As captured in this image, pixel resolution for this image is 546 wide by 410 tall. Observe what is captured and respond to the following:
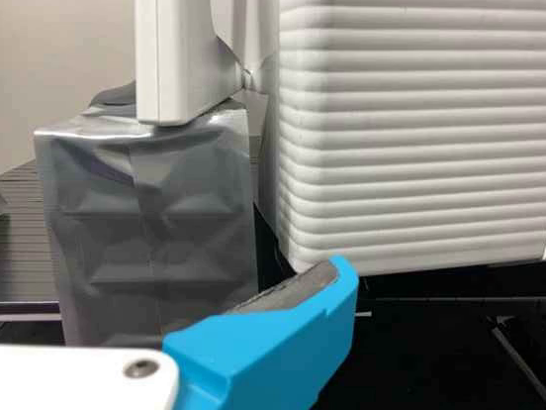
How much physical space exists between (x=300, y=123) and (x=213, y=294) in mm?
95

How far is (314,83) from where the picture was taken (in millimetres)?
170

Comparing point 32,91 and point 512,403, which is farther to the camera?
point 32,91

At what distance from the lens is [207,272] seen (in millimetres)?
208

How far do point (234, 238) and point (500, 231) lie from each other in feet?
0.409

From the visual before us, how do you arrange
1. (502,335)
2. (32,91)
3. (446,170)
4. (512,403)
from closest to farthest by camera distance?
(446,170), (512,403), (502,335), (32,91)

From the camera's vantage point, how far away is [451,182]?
191mm

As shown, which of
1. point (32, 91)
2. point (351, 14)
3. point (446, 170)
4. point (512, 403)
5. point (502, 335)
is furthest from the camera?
point (32, 91)

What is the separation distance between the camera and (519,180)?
0.644ft

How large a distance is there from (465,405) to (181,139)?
1.026 ft

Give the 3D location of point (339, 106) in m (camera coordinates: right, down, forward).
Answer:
(0.027, -0.040, 0.173)

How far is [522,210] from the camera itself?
0.201 m

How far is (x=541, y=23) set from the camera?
0.175m

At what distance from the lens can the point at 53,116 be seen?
93.1cm

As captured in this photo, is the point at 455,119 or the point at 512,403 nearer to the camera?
the point at 455,119

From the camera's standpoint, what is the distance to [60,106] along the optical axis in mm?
922

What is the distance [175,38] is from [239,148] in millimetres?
49

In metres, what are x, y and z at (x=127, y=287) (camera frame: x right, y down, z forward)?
(-0.072, 0.041, 0.214)

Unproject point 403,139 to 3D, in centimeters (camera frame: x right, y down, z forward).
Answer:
(5.5, -2.8, 18.2)

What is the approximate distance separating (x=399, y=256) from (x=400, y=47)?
0.300 ft

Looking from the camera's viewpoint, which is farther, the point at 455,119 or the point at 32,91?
the point at 32,91

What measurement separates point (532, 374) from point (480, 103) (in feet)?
0.912

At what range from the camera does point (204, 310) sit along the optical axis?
21.6cm
